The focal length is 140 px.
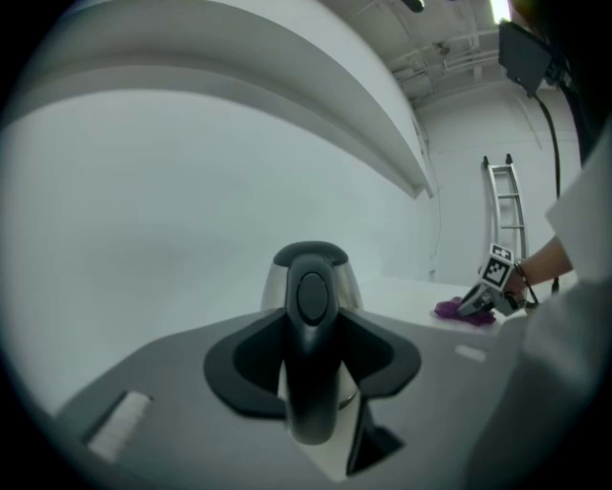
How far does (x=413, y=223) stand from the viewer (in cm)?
101.8

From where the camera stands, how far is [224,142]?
210 millimetres

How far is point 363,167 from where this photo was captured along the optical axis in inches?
19.51

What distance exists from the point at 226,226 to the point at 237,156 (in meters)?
0.132

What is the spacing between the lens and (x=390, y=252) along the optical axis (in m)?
0.689

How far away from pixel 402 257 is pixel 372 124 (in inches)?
30.41

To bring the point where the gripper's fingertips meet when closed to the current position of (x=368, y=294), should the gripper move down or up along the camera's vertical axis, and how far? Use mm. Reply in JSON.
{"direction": "down", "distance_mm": 141}

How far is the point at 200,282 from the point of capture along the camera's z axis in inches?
8.16

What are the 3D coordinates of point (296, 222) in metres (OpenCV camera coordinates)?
(-0.026, -0.041, 0.322)

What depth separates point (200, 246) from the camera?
0.677 ft

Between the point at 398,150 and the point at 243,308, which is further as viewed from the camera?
the point at 398,150

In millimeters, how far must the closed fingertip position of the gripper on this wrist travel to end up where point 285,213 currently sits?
229

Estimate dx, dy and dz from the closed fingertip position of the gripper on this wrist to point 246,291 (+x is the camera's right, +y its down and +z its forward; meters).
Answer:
(-0.130, 0.047, 0.151)

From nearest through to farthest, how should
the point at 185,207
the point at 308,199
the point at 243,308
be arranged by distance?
the point at 185,207 < the point at 243,308 < the point at 308,199

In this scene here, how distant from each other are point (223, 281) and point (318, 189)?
30.0 centimetres

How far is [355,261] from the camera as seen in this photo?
48.4 centimetres

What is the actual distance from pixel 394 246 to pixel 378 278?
0.241m

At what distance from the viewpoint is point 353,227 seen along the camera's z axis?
46.0cm

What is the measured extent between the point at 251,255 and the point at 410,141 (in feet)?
2.930

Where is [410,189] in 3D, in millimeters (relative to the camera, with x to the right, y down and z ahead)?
(805, -406, 961)

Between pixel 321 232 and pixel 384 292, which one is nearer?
pixel 321 232

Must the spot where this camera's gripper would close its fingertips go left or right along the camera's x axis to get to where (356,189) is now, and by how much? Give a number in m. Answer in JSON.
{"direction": "right", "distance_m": 0.154}

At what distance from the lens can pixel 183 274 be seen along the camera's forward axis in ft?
0.622

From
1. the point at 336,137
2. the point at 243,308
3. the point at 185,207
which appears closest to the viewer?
the point at 185,207

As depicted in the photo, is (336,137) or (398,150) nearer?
(336,137)

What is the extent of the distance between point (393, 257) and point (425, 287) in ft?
0.833

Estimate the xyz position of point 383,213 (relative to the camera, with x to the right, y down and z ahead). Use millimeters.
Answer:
(346, -122, 611)
